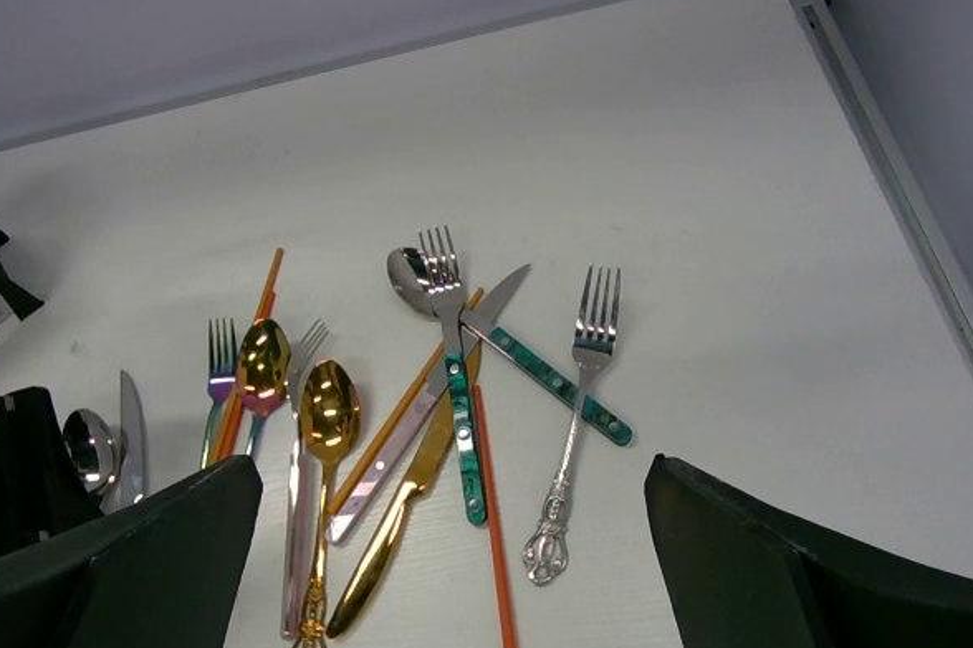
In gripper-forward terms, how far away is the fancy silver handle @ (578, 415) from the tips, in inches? Still 7 in.
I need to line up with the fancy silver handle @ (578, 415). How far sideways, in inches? 3 in right.
